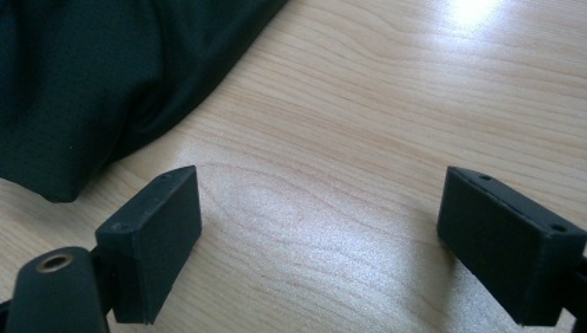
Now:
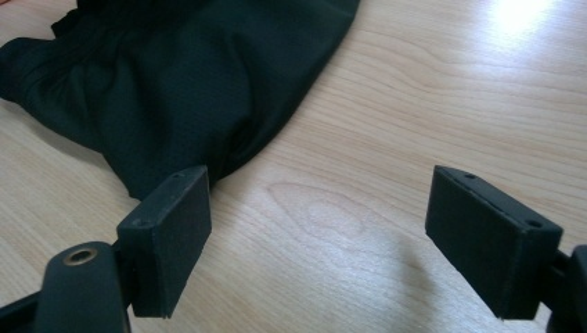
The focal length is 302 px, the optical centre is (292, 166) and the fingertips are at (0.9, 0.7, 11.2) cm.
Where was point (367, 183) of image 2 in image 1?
[309, 164]
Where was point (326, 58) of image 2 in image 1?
[264, 21]
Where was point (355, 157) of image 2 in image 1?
[296, 134]
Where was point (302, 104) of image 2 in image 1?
[236, 72]
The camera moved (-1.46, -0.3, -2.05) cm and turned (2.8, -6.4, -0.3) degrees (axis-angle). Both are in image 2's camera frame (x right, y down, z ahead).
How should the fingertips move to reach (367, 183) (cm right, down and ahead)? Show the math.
In image 1: (309, 164)
Lens distortion: small
Corrected for the turn = (309, 164) rotated by (-2.8, 6.4, 0.3) degrees = (343, 179)
Shift in x = 343 − 367 = -24 px
Pixels from centre = 343 − 292 = 51 px
Depth = (focal length × move right − pixels from centre × move ahead) ÷ shift = (302 × (-1.46) − 51 × (-2.05)) ÷ (-24) = (-440.92 − (-104.55)) ÷ (-24) = -336.37 ÷ (-24) = 14.0 cm
Right of the camera = (x − centre x) × depth ÷ focal length = (367 − 292) × 14.0 ÷ 302 = 3.5 cm
Down from the camera = (y − centre y) × depth ÷ focal length = (183 − 166) × 14.0 ÷ 302 = 0.8 cm
From the fingertips = (right, down, depth) − fingertips = (3.5, 0.8, 14.0) − (0.9, 0.7, 11.2) = (2.6, 0.1, 2.8) cm
Between the fingers? no
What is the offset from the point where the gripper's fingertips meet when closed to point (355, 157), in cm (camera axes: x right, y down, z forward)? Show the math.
In image 1: (296, 134)
Lens distortion: small
Corrected for the turn = (296, 134) rotated by (-2.8, 6.4, 0.3) degrees = (330, 149)
Shift in x = 330 − 355 = -25 px
Pixels from centre = 330 − 292 = 38 px
Depth = (focal length × move right − pixels from centre × move ahead) ÷ shift = (302 × (-1.46) − 38 × (-2.05)) ÷ (-25) = (-440.92 − (-77.9)) ÷ (-25) = -363.02 ÷ (-25) = 14.5 cm
Right of the camera = (x − centre x) × depth ÷ focal length = (355 − 292) × 14.5 ÷ 302 = 3.0 cm
Down from the camera = (y − centre y) × depth ÷ focal length = (157 − 166) × 14.5 ÷ 302 = -0.4 cm
From the fingertips = (right, down, depth) − fingertips = (3.0, -0.4, 14.5) − (0.9, 0.7, 11.2) = (2.1, -1.1, 3.3) cm
Between the fingers? no
